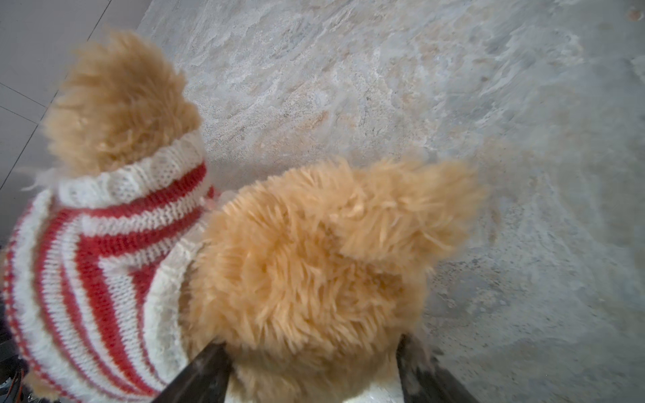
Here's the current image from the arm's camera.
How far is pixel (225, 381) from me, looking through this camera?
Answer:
0.083 m or so.
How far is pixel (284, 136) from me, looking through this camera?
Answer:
0.243 m or so.
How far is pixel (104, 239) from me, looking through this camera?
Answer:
0.091 m or so.
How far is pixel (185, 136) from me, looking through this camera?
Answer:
0.100 m or so.
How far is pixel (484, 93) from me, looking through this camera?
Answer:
0.173 m or so.
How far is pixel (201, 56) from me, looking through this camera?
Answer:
0.365 m or so.
